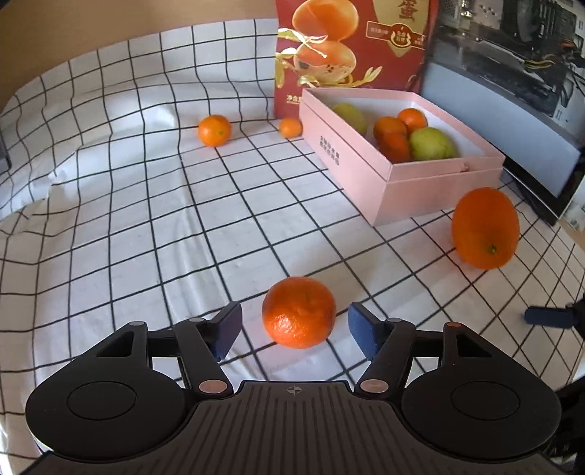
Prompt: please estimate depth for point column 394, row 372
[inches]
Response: 2.6 in

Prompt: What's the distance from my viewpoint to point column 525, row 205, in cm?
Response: 29.8 cm

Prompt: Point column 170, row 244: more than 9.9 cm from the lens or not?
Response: Yes

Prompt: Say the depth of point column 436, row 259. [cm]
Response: 22.5 cm

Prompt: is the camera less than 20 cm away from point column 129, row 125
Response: No

